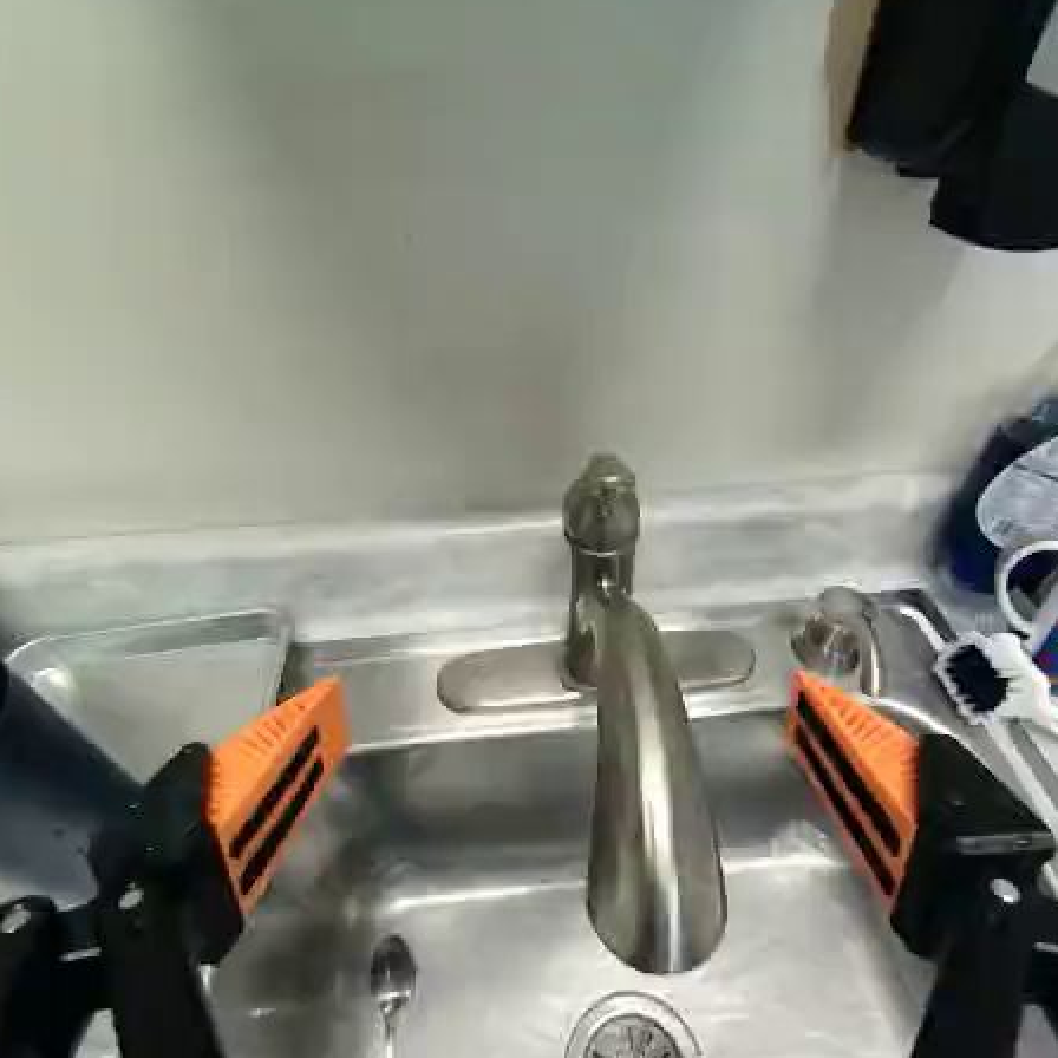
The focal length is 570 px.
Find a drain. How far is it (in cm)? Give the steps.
Pixel: (631, 1054)
Edge pixels: (567, 1047), (697, 1047)
Apparent span = 697 - 567 = 130 px
Physical span: about 10.8 cm
Depth = focal length * physical span / apparent span = 570 * 10.8 / 130 = 47.4 cm
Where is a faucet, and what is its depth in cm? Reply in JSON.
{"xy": [652, 848], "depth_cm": 19.5}
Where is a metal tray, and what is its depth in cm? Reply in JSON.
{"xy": [154, 688], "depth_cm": 46.5}
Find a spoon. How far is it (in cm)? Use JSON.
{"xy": [390, 978], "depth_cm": 48.8}
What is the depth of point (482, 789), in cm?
48.2
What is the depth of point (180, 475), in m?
0.424
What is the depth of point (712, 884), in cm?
19.4
